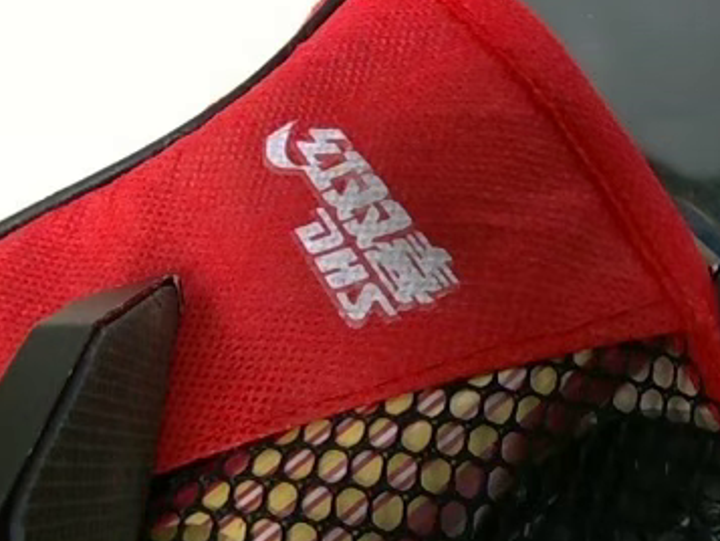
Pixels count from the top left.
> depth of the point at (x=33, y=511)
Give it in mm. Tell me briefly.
I'd estimate 63 mm.
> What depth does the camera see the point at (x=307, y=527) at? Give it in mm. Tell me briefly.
About 90 mm from the camera.
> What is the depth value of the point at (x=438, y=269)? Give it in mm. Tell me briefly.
103 mm.
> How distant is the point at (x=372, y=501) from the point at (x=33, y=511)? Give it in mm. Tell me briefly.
Around 40 mm.
